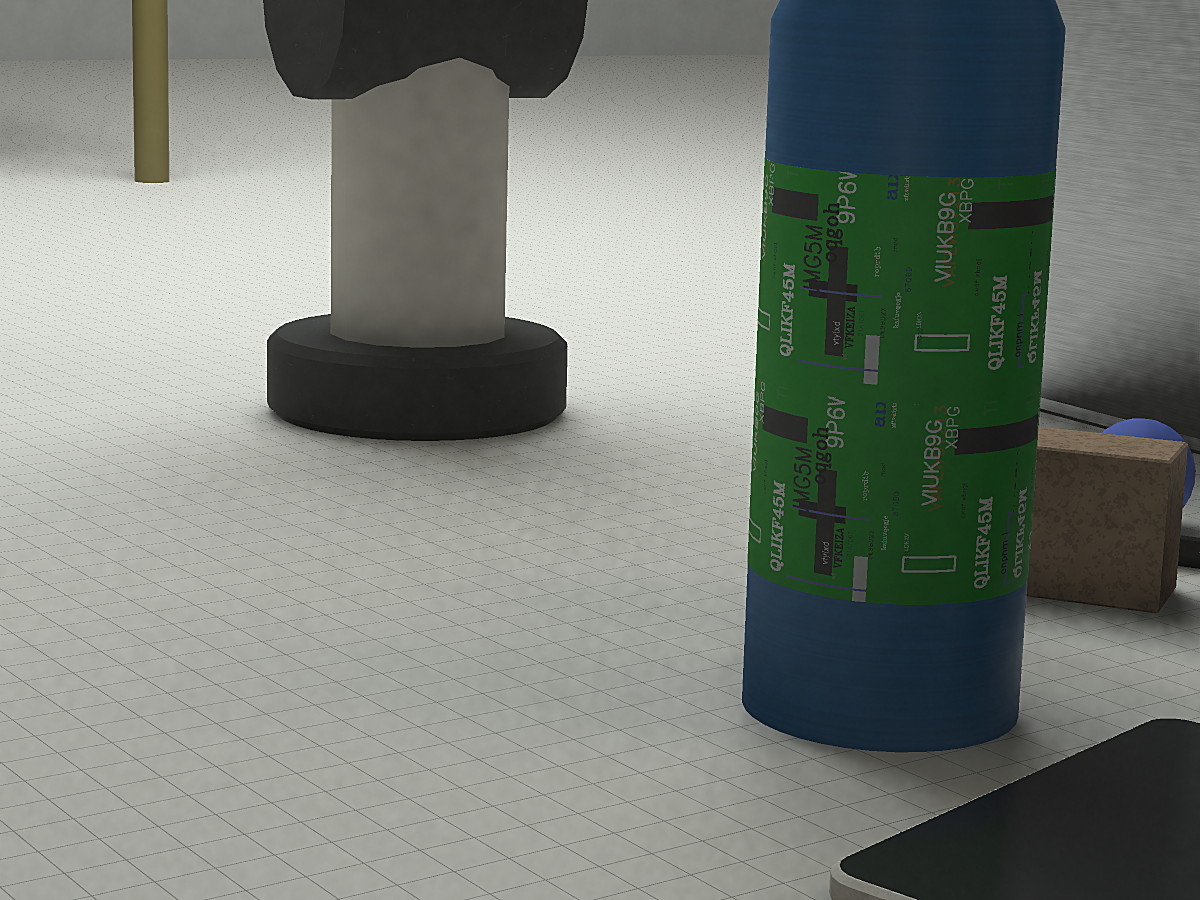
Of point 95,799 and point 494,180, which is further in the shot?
point 494,180

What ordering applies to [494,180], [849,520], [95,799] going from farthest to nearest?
[494,180]
[849,520]
[95,799]

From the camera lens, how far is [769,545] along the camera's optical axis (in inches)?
24.68

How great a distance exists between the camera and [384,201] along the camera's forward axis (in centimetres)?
97.9

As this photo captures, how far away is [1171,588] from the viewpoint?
0.77 metres

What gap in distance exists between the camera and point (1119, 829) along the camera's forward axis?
546 mm

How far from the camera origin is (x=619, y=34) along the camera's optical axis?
406.3 cm

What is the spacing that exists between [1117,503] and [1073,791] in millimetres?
199

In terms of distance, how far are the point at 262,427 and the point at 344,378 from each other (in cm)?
4.7

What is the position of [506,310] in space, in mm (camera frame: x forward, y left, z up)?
(1316, 52, 78)

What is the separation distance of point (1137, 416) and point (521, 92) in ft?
0.98

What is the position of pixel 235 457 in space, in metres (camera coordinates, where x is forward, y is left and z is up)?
(0.936, 0.144, -0.003)

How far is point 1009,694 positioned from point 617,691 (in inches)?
4.26

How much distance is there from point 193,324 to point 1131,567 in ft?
2.06

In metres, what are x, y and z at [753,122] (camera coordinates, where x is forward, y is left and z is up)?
(2.693, -0.175, 0.373)

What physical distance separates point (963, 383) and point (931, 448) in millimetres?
18

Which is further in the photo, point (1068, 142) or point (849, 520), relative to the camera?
point (1068, 142)

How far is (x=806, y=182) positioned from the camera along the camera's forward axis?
599mm

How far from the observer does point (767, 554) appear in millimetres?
628

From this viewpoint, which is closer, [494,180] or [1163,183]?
[1163,183]

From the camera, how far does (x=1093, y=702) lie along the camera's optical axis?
2.175ft

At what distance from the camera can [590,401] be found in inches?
42.03

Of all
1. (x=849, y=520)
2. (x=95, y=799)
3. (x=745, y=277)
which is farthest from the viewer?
(x=745, y=277)
